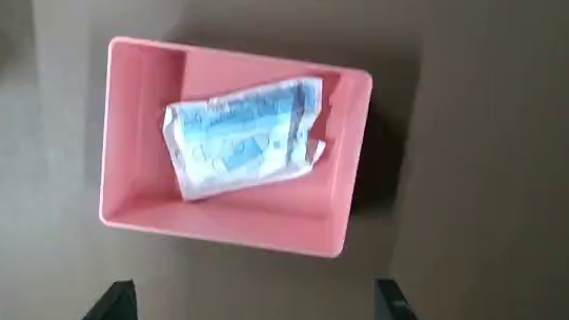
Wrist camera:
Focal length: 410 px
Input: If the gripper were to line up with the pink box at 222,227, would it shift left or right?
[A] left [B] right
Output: [A]
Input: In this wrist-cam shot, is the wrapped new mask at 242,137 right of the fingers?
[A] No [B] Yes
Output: [A]
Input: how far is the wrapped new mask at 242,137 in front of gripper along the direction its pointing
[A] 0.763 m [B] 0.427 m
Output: [B]
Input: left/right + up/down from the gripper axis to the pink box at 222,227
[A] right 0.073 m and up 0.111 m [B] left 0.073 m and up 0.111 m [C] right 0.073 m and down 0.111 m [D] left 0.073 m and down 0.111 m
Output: [D]
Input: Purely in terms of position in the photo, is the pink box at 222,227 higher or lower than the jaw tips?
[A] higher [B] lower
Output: [A]
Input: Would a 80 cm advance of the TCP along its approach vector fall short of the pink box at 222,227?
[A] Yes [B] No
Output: [B]
